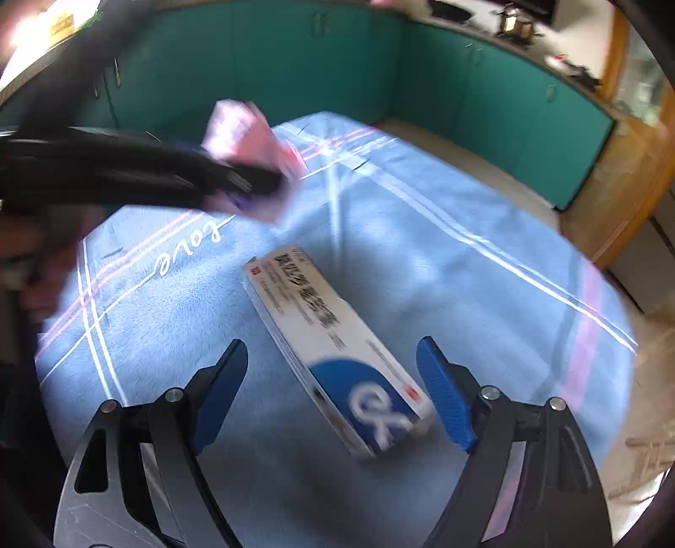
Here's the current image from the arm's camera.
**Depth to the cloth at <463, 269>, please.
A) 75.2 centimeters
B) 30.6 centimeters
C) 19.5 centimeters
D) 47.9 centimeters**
C

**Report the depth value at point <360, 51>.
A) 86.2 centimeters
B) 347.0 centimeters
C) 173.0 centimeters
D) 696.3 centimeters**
A

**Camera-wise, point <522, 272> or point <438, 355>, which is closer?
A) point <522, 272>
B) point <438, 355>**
B

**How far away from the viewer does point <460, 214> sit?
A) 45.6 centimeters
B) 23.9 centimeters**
B

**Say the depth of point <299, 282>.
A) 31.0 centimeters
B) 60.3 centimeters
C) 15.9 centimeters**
C

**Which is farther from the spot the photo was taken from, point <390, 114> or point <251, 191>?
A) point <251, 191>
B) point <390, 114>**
B

